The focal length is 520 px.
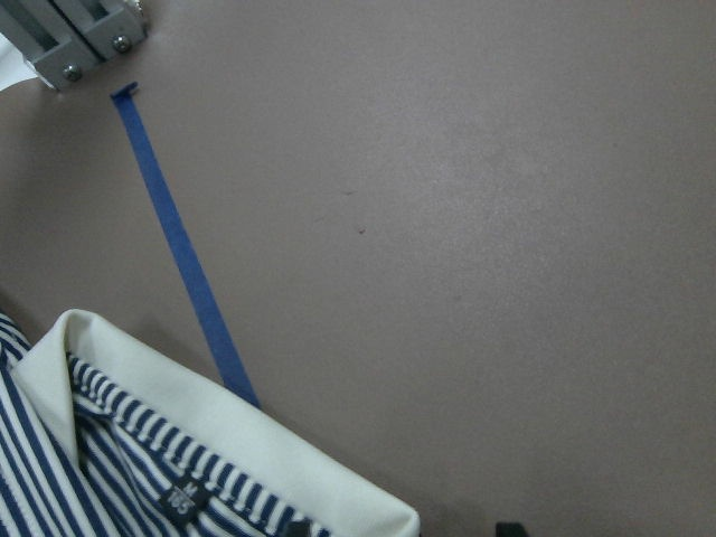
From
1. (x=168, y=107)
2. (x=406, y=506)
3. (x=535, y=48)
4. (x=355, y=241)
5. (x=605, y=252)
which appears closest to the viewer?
(x=406, y=506)

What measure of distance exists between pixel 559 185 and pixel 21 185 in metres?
0.279

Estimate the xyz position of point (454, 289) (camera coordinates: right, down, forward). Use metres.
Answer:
(0.037, 0.009, 0.201)

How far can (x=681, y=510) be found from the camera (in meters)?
0.154

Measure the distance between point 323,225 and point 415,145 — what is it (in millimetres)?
55

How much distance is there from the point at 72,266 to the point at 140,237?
37mm

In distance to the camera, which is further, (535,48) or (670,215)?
(535,48)

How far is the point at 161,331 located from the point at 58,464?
6.2cm

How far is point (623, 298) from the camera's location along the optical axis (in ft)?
0.606

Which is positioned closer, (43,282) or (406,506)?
(406,506)

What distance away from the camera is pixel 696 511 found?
15.3 centimetres

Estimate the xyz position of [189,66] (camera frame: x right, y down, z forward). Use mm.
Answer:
(-96, -114, 294)

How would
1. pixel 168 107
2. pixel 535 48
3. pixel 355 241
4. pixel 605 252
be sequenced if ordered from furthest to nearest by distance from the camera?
pixel 168 107 → pixel 535 48 → pixel 355 241 → pixel 605 252

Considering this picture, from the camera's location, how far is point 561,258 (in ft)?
0.645

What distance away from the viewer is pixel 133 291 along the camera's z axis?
23.7 cm

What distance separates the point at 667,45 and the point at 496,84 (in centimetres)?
7.4

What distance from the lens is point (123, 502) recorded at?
187 mm

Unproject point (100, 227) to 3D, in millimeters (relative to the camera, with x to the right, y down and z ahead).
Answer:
(-129, -20, 258)

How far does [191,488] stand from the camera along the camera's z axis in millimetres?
182

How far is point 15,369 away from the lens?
0.210 metres

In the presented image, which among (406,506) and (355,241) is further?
(355,241)

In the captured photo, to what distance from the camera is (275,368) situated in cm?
20.5
